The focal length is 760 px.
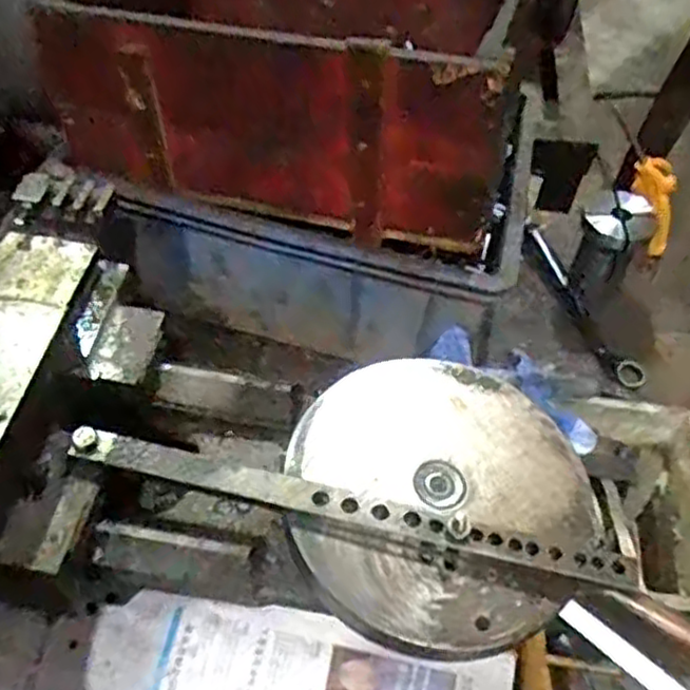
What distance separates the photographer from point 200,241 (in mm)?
641

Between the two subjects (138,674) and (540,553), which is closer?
(540,553)

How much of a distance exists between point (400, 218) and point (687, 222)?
173.1 cm

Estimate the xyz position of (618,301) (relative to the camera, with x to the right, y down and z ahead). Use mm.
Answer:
(281, -45, 780)

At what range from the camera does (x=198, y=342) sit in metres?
0.729

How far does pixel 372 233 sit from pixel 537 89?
0.670m

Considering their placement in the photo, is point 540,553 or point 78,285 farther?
point 78,285

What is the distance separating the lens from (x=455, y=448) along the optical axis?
1.641 ft

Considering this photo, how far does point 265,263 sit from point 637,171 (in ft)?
1.451

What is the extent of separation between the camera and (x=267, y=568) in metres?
0.462

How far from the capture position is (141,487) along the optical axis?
1.491 feet

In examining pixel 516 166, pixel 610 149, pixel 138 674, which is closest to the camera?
pixel 138 674

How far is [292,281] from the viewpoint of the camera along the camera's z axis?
65.2 centimetres

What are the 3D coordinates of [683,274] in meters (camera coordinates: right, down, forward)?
(0.932, -0.194, 2.094)

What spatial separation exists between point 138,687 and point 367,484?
0.662 ft

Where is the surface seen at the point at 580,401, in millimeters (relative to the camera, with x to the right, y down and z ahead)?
(197, 47, 637)

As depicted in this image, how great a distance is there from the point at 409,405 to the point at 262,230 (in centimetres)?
20.1

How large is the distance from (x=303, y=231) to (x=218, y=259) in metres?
0.087

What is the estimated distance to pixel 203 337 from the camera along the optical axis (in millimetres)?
727

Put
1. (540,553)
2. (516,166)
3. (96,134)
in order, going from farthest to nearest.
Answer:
1. (516,166)
2. (96,134)
3. (540,553)

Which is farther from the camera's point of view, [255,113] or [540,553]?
[255,113]

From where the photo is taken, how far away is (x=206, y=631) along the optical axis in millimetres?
509

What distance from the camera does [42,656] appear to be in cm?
49.7
